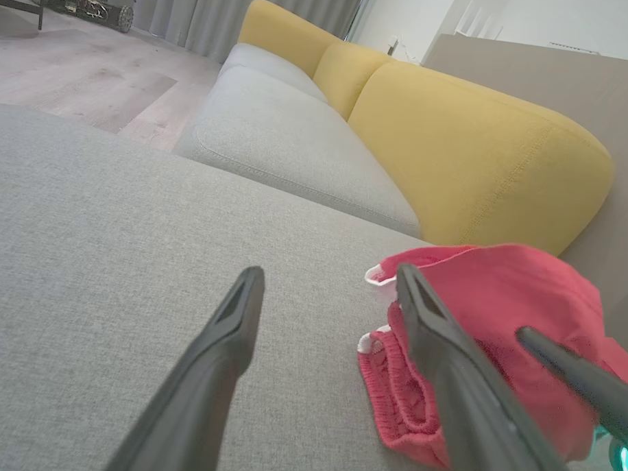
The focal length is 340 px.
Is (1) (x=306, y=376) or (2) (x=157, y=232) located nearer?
(1) (x=306, y=376)

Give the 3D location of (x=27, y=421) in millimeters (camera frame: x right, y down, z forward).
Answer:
(-134, 87, 152)

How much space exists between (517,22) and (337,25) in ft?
7.25

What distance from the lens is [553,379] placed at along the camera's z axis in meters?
0.17

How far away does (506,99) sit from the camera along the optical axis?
79.6cm

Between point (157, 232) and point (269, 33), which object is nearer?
point (157, 232)

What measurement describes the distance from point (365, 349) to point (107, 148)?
1.166ft

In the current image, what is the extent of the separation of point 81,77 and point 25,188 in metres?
1.65

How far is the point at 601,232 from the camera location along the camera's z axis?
0.73 metres

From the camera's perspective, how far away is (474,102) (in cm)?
83.8

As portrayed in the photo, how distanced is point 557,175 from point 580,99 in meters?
0.41

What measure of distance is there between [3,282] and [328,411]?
0.701 feet

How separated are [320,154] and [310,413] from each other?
0.62m

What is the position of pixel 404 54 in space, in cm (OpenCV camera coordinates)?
(54.8, -110.0, 203.2)

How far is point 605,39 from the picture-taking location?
1.13 m

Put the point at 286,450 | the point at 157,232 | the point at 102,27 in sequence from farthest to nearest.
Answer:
the point at 102,27 → the point at 157,232 → the point at 286,450

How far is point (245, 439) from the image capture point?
184mm

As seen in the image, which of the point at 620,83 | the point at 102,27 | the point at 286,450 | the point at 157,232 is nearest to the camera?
the point at 286,450

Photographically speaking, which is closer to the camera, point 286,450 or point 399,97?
point 286,450

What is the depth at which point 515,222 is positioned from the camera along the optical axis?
2.311 ft

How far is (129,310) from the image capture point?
21.6 cm

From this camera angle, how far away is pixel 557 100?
3.128ft

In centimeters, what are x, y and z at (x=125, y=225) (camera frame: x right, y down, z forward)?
(-15.4, -0.8, 27.8)
